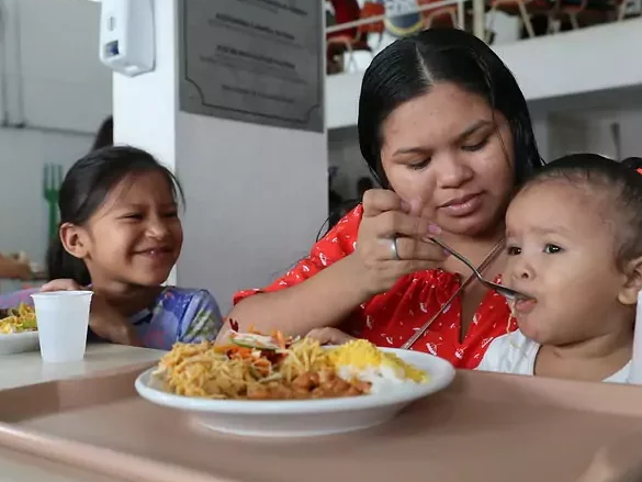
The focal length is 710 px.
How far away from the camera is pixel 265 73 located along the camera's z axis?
2.23 meters

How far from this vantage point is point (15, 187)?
6477 millimetres

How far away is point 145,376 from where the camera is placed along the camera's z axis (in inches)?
26.2

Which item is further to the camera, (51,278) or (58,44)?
(58,44)

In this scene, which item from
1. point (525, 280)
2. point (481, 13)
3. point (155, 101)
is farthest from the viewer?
point (481, 13)

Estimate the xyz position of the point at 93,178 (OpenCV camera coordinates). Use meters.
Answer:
(-0.50, -0.14, 1.57)

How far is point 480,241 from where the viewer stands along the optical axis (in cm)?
116

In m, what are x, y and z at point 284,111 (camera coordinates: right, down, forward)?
(-0.12, -0.43, 2.32)

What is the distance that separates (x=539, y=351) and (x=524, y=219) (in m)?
0.20

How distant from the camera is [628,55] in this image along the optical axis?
5130 millimetres

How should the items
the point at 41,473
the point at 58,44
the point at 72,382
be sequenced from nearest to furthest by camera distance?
the point at 41,473 → the point at 72,382 → the point at 58,44

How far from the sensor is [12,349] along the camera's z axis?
3.62 ft

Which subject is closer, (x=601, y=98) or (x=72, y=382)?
(x=72, y=382)

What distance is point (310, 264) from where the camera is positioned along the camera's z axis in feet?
4.13

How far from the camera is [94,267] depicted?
159cm

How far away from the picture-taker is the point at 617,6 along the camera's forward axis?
541 cm

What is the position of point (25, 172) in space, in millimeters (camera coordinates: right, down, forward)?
(-2709, -625, 6513)

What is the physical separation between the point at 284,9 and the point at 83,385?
185cm

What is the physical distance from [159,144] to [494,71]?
116cm

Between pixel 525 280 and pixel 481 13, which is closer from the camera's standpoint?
pixel 525 280

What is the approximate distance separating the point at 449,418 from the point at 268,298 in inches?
23.5

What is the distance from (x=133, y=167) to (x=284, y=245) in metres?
0.84

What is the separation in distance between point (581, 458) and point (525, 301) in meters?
0.46
